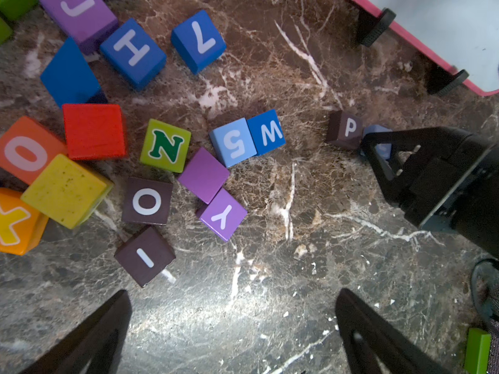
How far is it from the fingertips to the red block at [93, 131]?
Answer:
~114 mm
